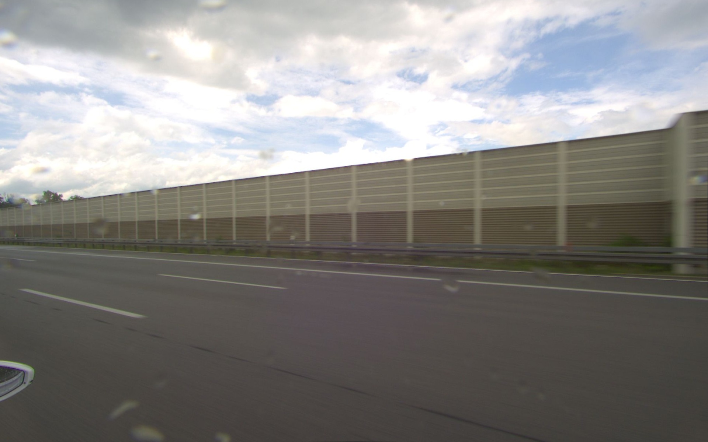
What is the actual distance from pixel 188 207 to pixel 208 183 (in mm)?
3641

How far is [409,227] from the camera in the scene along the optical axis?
21868 mm

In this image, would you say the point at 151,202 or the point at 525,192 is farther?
the point at 151,202

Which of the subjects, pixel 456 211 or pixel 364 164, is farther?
pixel 364 164

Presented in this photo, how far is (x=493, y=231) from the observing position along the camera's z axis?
1924 centimetres

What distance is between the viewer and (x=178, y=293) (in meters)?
9.00

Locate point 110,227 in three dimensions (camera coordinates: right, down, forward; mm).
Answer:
(-28693, -43, 42621)

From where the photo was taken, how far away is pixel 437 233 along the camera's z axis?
20.9 metres

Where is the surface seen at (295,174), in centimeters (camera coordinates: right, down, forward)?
(-441, -381, 2695)

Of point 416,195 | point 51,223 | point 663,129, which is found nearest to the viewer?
point 663,129

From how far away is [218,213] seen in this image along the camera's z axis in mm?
31853

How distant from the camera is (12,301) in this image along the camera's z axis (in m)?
7.99

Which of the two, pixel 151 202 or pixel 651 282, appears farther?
pixel 151 202

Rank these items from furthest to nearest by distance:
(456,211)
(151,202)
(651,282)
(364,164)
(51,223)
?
(51,223) → (151,202) → (364,164) → (456,211) → (651,282)

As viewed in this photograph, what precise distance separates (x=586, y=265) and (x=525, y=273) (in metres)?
4.70

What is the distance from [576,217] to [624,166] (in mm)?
2867

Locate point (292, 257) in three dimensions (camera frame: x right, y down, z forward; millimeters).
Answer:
(-3677, 1714, 21603)

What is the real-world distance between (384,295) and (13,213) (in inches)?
3207

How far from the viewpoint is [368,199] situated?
928 inches

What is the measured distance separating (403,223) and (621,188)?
10849 millimetres

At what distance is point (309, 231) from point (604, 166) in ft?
58.4

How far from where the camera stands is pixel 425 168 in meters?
21.4

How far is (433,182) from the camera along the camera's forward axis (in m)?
21.2
